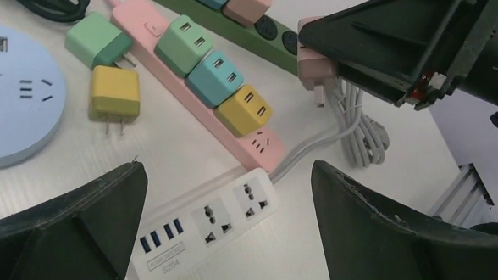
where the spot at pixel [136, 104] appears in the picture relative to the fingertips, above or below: above
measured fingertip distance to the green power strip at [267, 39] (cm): 30.1
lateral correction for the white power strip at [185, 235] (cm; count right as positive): -4.1
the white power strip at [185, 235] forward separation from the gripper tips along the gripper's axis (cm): 2.4
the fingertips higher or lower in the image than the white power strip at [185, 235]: higher
